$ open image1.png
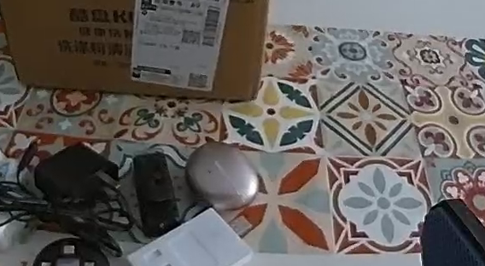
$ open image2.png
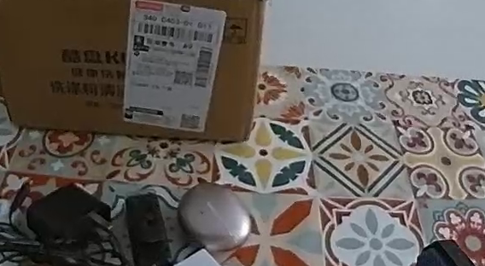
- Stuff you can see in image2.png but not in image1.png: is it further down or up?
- Up
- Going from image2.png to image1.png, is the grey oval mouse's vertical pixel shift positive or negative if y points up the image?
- Positive
